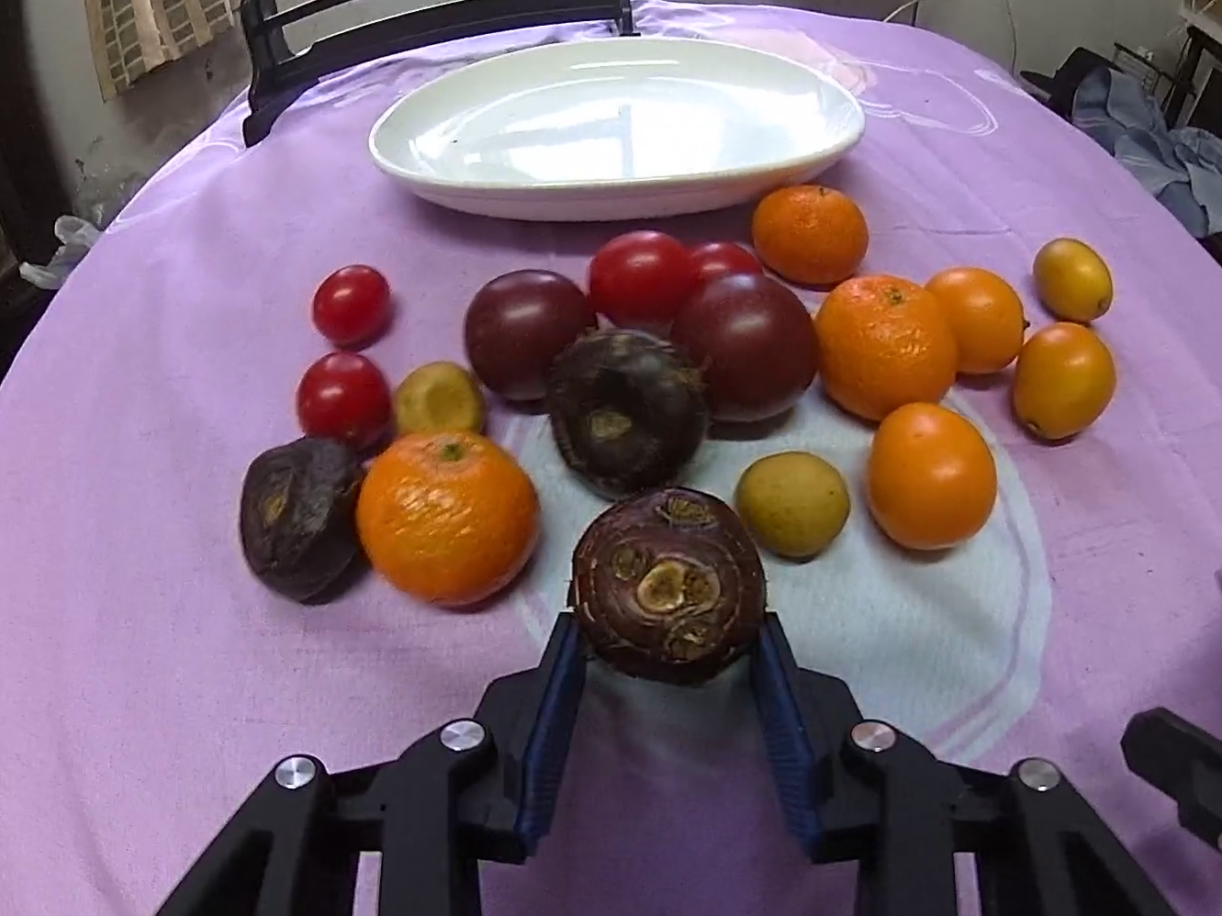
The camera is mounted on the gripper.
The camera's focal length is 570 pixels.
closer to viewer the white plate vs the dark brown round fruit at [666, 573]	the dark brown round fruit
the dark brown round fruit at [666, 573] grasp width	4.0 centimetres
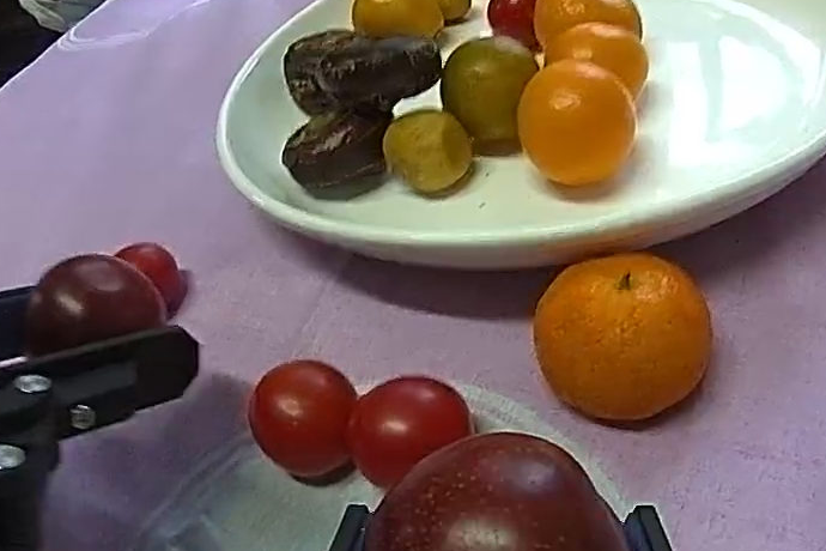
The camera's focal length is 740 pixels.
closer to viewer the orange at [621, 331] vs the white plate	the orange
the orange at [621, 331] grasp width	4.3 centimetres
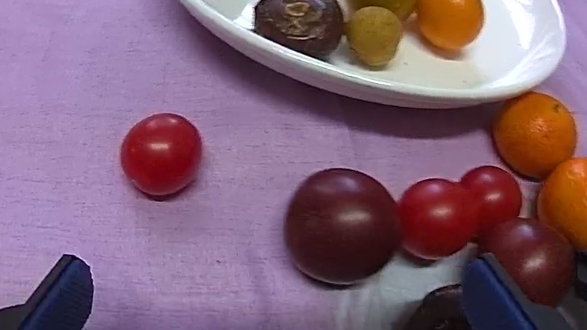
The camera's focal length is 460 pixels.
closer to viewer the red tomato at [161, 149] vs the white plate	the red tomato
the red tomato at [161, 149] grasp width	3.0 centimetres
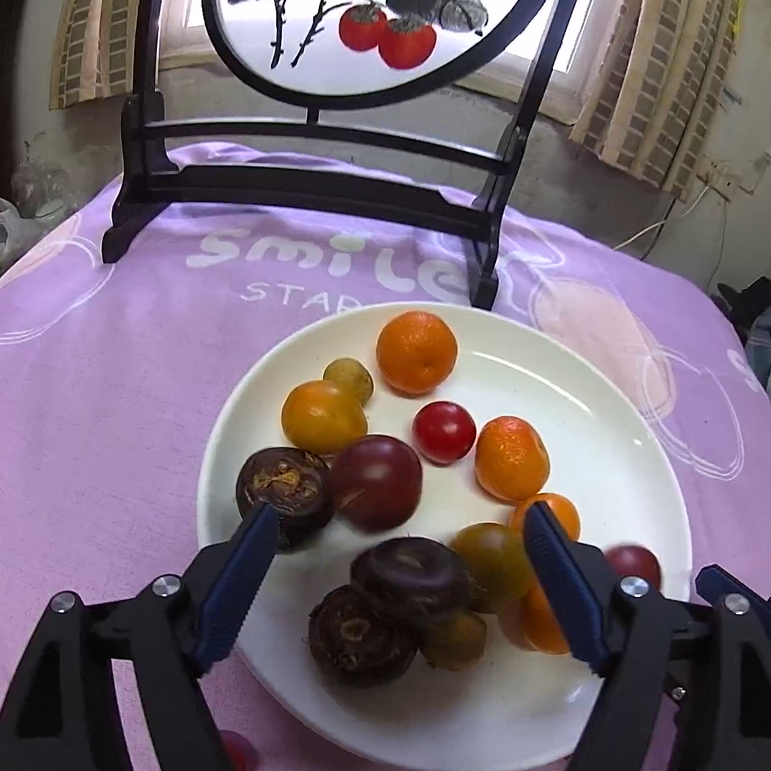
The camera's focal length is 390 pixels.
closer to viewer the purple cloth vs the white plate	the white plate
